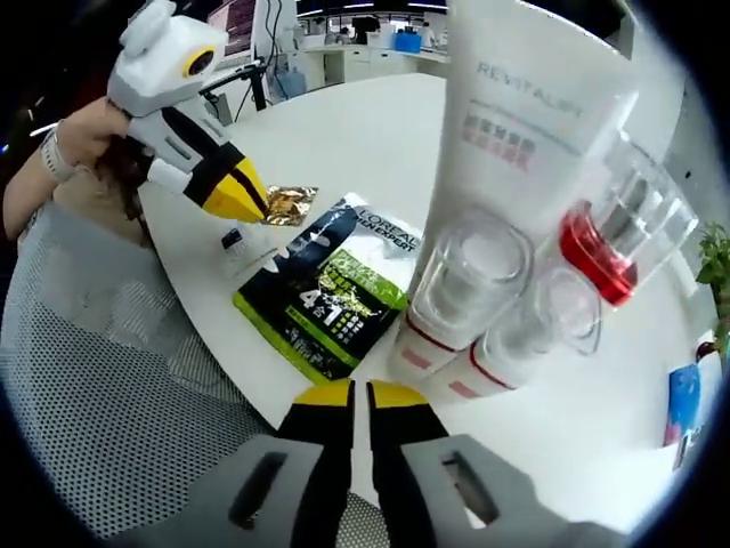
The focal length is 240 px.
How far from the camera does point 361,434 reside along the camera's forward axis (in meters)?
0.13

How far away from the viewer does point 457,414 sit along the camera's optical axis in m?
0.13

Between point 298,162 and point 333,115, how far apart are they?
0.19m

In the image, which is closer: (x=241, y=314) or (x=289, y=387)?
(x=289, y=387)

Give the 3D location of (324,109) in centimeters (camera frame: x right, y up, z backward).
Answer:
(-8.1, 35.3, -42.3)

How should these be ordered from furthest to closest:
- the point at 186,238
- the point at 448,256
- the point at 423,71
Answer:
1. the point at 423,71
2. the point at 186,238
3. the point at 448,256

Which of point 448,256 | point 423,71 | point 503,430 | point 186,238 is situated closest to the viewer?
point 448,256

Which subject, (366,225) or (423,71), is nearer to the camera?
(366,225)

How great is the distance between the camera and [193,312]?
0.567ft

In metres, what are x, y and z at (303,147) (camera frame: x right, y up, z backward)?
(-0.088, 0.188, -0.318)

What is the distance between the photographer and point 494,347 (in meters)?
0.07

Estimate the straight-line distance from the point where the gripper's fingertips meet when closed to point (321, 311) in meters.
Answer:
0.07

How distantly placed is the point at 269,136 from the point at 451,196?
39.9cm

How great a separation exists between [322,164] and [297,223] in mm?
110

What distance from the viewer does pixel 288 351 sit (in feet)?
0.52

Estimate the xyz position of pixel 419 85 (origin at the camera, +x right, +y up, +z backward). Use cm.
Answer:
(18.9, 63.1, -60.5)

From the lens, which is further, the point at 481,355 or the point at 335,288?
the point at 335,288

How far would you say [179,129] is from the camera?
0.11 m

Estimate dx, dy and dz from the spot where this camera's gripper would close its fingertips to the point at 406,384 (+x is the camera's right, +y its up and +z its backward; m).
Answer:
(0.018, -0.019, -0.020)

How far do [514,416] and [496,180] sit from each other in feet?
0.54

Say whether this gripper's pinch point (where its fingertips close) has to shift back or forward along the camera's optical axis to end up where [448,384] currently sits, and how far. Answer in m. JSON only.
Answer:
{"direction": "back", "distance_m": 0.021}

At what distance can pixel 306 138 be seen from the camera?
33.5 centimetres

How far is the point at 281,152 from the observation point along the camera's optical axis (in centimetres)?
31.3

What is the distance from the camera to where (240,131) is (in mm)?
382

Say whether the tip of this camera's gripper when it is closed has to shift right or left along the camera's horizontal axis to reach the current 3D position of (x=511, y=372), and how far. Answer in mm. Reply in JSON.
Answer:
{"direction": "right", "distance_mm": 40}

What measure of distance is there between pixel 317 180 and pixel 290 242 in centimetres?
9.8

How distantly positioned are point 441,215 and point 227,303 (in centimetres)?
17.8
